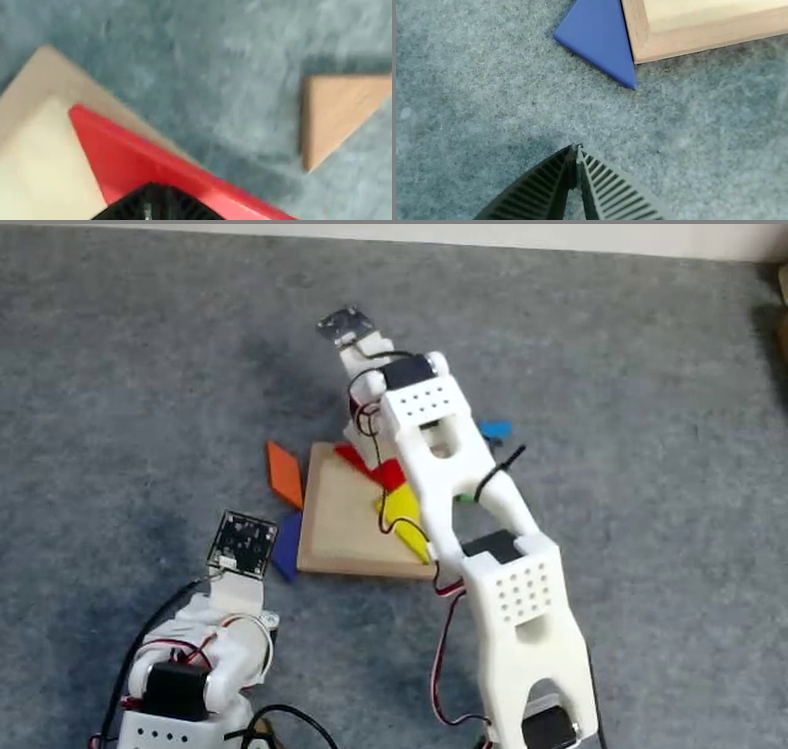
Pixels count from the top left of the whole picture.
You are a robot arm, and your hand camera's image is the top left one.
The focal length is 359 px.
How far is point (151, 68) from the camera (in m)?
0.127
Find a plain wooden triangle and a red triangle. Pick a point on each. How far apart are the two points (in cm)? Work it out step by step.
Plain wooden triangle: at (337, 108), depth ≈ 12.3 cm
Red triangle: at (134, 155), depth ≈ 12.0 cm
Difference across the image ≈ 7.1 cm
Depth difference = 12.3 − 12.0 = 0.3 cm
Total distance = √(difference across the image² + depth difference²) = √(7.1² + 0.3²) = 7.1 cm
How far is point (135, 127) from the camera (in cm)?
12.4
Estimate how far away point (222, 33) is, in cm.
12.5
